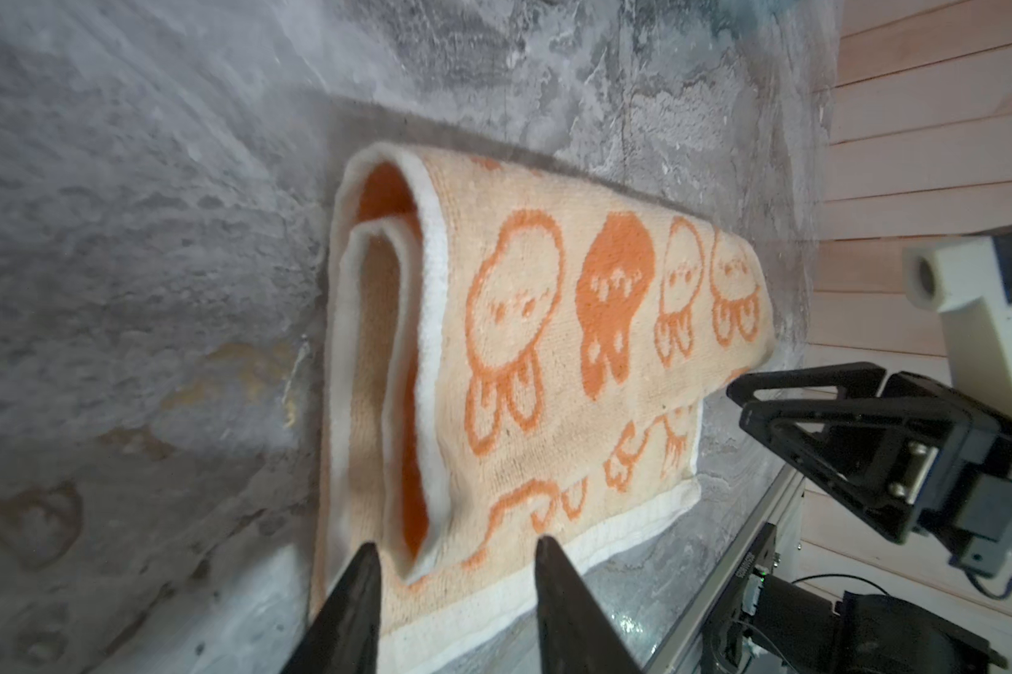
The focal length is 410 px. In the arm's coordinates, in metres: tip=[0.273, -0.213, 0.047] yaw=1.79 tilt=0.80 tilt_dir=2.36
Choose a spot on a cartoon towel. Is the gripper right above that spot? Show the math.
Cartoon towel: at (545, 313)
Spot straight below the gripper: (421, 540)
Gap right in the image ≈ 0.047 m
Gap up in the image ≈ 0.052 m
Image right, in the arm's axes = (cos(yaw), sin(yaw)) = (cos(1.79), sin(1.79)) = (-0.217, 0.976)
Image up, in the arm's axes = (-sin(yaw), cos(yaw)) = (-0.976, -0.217)
Move = gap right * image right + gap up * image up = 0.047 * (-0.217, 0.976) + 0.052 * (-0.976, -0.217) = (-0.061, 0.035) m
Goal = tip + move = (0.273, -0.213) + (-0.061, 0.035) = (0.212, -0.178) m
Distance to move = sqrt((-0.061)^2 + 0.035^2) = 0.070 m
Lined up (within 0.02 m)? 0.070 >= 0.02, so no
